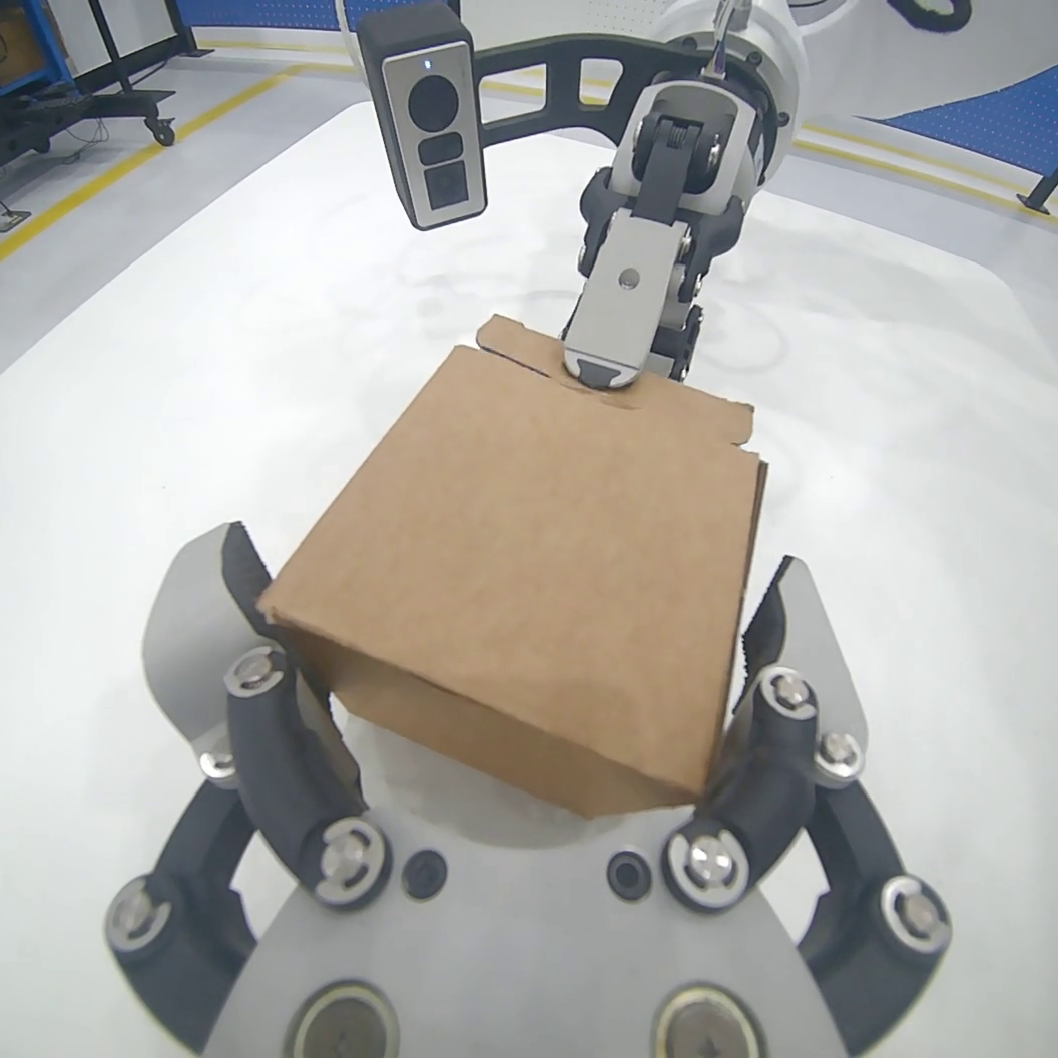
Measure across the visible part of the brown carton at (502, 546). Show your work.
Real size ≈ 8.6 cm
Opposite edges: (346, 485), (737, 638)
Size in pixels = √((737 − 346)² + (638 − 485)²) = 420 px
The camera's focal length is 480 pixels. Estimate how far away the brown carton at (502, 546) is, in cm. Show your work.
Depth = focal length × real size / size in pixels = 480 × 8.6 / 420 = 9.8 cm
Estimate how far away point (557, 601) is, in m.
0.09
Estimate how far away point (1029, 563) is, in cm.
21.6
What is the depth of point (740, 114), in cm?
15.4
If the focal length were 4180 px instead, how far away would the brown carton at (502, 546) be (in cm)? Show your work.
Depth = focal length × real size / size in pixels = 4180 × 8.6 / 420 = 85.6 cm
